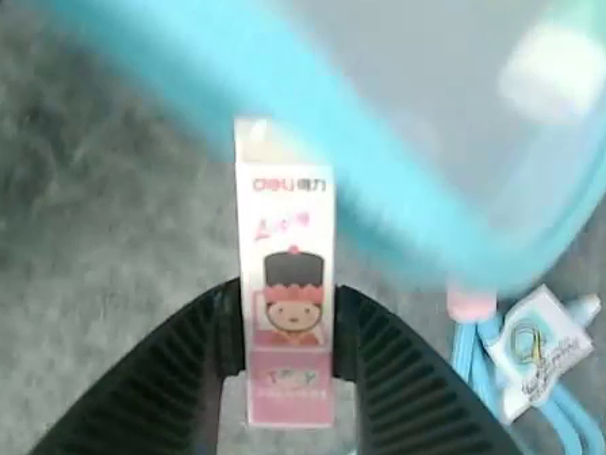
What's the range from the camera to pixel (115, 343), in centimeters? approx. 21.3 cm
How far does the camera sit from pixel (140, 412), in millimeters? approx. 90 mm
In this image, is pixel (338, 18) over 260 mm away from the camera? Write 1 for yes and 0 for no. 0
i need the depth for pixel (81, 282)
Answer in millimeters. approx. 205 mm
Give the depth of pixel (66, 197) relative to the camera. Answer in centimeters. approx. 19.5 cm
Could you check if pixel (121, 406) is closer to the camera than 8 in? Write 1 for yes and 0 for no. 1
